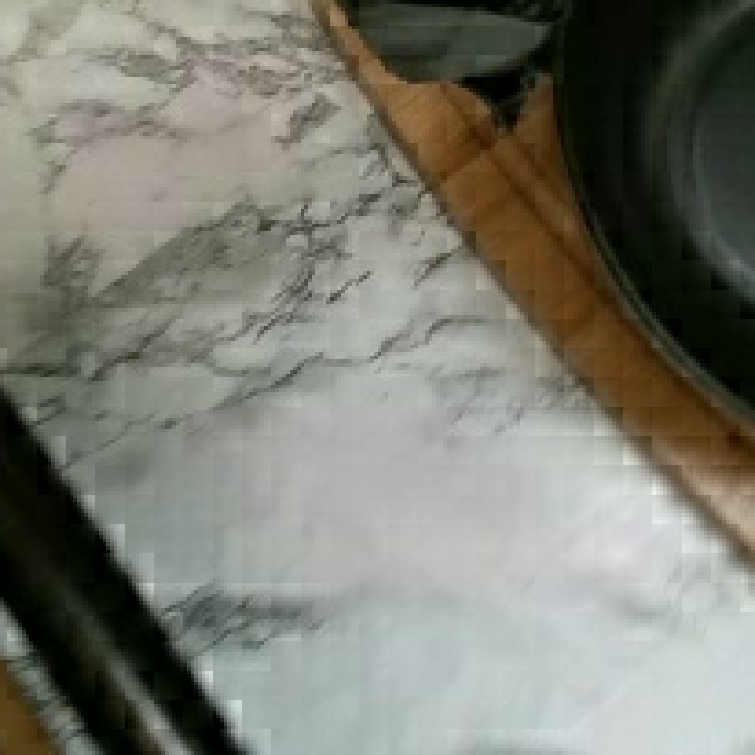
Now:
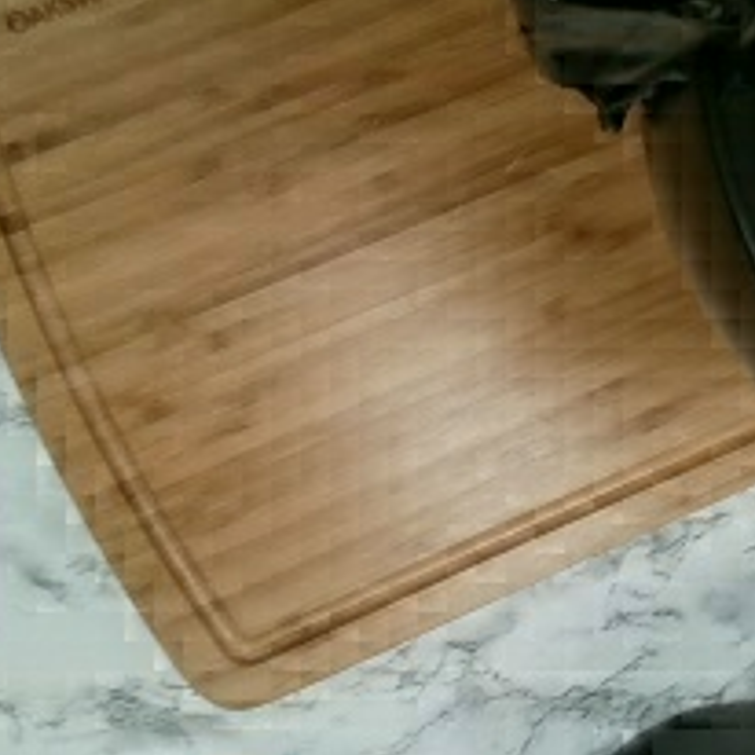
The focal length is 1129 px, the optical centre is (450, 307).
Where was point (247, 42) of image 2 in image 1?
out of view
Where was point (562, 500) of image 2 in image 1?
out of view
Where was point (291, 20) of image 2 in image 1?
out of view
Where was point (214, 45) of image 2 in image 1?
out of view
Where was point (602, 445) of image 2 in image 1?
out of view
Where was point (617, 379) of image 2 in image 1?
out of view
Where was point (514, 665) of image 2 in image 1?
out of view
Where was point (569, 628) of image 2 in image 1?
out of view
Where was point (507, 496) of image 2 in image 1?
out of view
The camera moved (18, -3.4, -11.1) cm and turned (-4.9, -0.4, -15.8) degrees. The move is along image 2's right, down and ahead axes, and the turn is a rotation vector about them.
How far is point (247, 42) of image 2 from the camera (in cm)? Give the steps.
Same point in image 1: out of view, so can't triangulate
Estimated depth ≈ 40.5 cm
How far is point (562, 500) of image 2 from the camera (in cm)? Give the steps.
Same point in image 1: out of view, so can't triangulate
Estimated depth ≈ 40.9 cm
